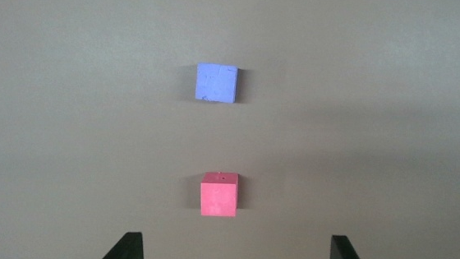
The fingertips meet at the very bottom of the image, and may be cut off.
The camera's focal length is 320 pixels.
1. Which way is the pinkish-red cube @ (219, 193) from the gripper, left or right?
Left
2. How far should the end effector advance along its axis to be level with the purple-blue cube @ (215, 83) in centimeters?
35.5 cm
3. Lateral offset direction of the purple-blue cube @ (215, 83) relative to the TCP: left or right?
Left
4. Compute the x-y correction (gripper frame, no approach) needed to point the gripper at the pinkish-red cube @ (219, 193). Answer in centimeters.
5.4 cm left, 7.4 cm down
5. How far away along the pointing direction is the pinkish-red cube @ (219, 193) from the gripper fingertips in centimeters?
37.2 cm
